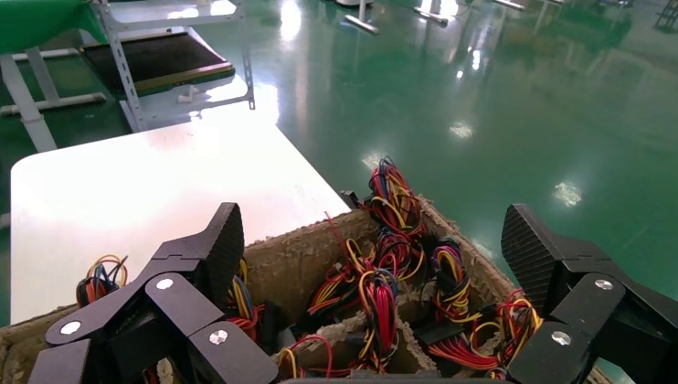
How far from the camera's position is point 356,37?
3.33m

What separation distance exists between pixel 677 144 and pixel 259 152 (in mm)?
2575

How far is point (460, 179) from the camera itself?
1.91 meters

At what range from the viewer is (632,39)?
371.1 centimetres

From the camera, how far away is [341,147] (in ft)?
6.81

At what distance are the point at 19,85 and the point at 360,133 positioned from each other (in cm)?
145.8

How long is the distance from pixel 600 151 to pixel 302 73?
189.1 centimetres

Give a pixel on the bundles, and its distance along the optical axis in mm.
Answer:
[376,294], 316 mm

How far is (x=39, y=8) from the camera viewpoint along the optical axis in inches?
42.11

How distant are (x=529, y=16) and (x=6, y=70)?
4373 millimetres

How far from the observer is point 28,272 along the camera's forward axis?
0.64 meters

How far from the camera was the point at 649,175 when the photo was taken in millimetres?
2028

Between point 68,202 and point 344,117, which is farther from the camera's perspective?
point 344,117

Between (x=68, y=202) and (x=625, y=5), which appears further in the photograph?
(x=625, y=5)

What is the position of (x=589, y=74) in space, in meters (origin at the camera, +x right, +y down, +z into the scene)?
(1.915, -0.897, 2.980)

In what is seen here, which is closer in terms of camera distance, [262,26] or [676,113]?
[676,113]

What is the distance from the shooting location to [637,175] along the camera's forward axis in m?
2.02

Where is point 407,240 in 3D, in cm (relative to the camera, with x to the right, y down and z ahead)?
(6.8, 4.7, 39.1)
